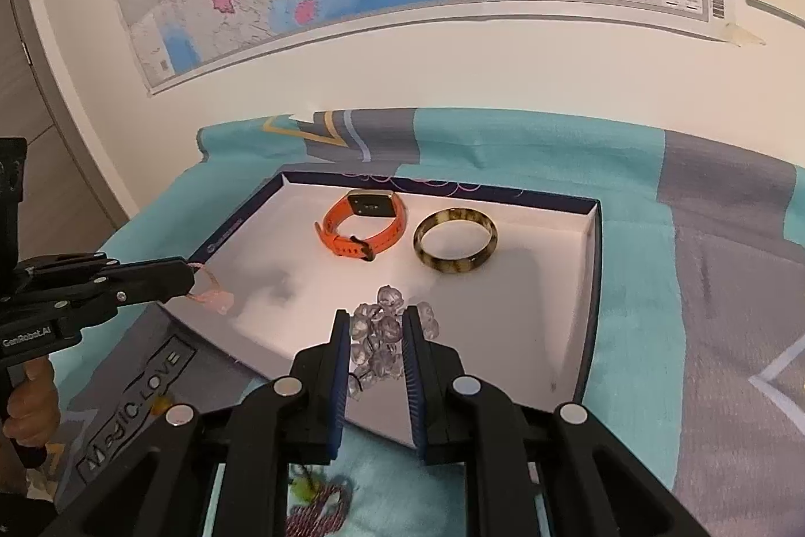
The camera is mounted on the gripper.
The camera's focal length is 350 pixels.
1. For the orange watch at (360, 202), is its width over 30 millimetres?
Yes
